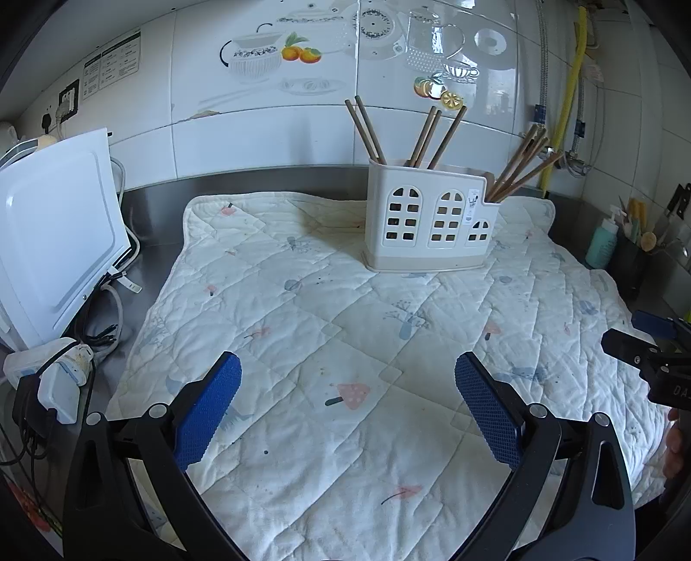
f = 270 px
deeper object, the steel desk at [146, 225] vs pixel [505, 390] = steel desk at [146, 225]
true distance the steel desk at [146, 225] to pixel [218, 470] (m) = 0.490
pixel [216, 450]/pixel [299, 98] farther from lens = pixel [299, 98]
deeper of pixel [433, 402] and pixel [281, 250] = pixel [281, 250]
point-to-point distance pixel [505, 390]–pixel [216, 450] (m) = 0.190
